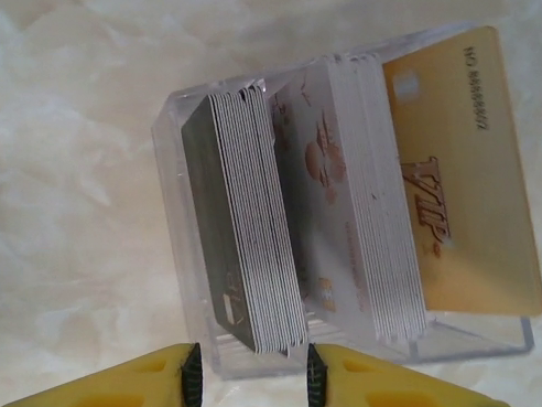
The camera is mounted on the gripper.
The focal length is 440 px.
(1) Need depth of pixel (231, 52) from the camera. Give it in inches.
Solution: 7.7 inches
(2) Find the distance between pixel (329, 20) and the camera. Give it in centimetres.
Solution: 19.5 centimetres
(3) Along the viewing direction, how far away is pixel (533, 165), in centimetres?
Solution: 19.6 centimetres
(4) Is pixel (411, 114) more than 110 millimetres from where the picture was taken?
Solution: yes
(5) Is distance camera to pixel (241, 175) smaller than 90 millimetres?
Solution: no
